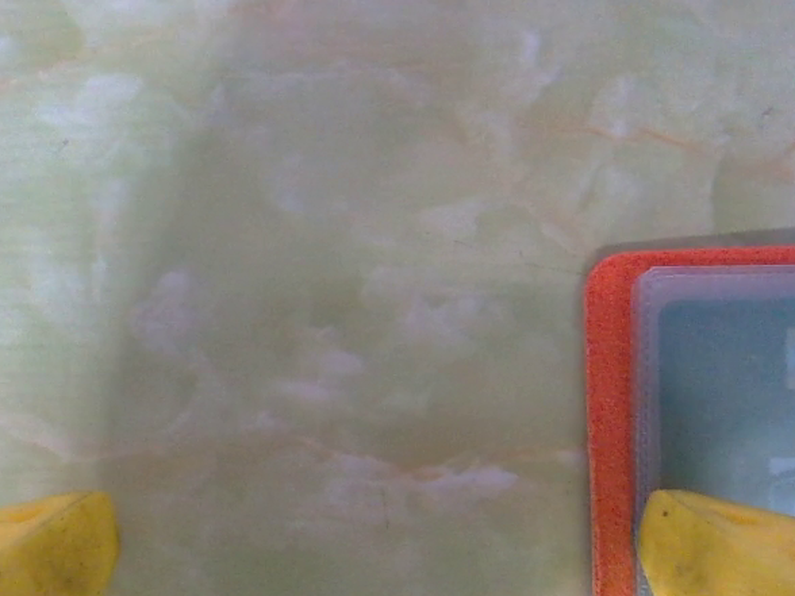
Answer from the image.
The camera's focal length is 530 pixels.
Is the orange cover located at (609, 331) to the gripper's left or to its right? right
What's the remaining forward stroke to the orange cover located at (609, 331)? 17 mm
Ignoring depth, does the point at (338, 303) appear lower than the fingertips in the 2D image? no
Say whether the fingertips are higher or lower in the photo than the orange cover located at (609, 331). lower
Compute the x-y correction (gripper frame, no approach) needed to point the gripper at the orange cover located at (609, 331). right by 43 mm, up by 22 mm
